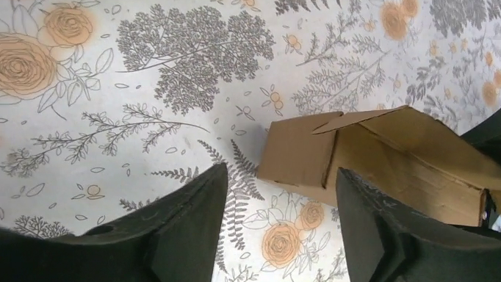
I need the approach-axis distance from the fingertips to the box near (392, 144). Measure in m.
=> 0.050m
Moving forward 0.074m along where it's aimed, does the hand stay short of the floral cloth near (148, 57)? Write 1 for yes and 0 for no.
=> 1
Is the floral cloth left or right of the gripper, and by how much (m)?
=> 0.104m to the left
